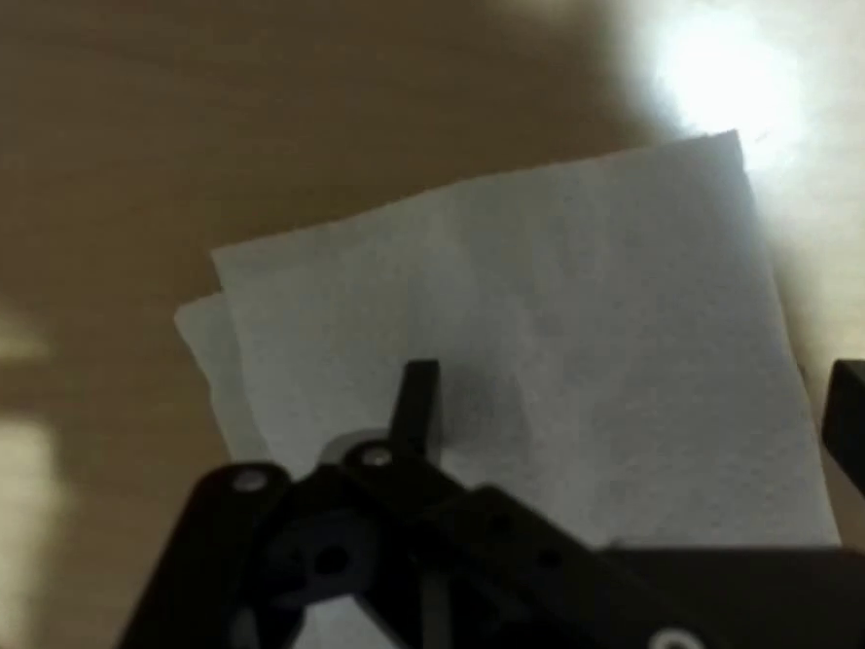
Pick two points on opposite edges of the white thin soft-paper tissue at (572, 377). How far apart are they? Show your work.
Actual span ≈ 13.1 cm
Opposite edges: (266, 441), (785, 334)
Span in pixels = √((785 - 266)² + (441 - 334)²) = 530 px
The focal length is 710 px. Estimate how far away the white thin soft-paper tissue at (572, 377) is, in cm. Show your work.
Distance = focal length · actual span / span in pixels = 710 · 13.1 / 530 = 17.5 cm
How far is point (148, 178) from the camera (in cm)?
17.5
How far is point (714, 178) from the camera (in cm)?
17.3
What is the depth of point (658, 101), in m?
0.174
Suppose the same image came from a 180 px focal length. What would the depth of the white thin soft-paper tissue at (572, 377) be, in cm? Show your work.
Distance = focal length · actual span / span in pixels = 180 · 13.1 / 530 = 4.4 cm
